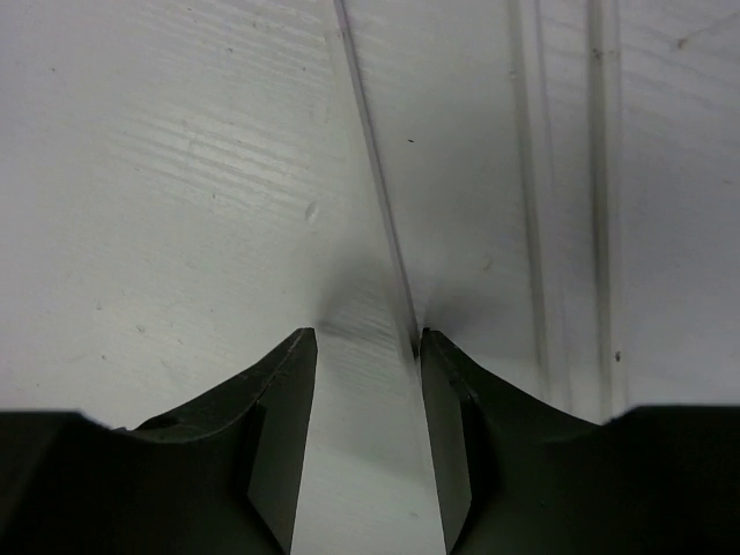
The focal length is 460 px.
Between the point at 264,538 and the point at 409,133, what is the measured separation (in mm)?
97

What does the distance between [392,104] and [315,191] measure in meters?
0.032

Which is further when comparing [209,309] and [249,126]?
[209,309]

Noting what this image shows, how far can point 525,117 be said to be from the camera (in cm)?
11.1

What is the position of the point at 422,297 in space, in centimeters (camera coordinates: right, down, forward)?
(1.8, 0.7, 14.2)

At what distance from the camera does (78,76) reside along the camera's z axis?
123 mm

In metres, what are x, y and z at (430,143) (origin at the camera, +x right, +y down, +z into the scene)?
(0.017, -0.034, 0.118)

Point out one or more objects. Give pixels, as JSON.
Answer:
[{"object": "clear-white chopstick", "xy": [376, 197]}]

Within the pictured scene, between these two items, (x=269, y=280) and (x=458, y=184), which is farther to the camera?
(x=269, y=280)

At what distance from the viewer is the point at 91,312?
16.8 centimetres

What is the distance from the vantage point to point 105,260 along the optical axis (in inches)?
6.07

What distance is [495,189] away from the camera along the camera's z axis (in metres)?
0.121

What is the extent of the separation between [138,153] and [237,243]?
0.125ft

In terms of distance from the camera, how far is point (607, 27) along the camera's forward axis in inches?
3.89

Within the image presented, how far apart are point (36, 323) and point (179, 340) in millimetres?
60

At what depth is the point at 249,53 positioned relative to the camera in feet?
0.372

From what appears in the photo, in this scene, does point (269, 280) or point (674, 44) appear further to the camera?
point (269, 280)

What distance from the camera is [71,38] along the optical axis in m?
0.118
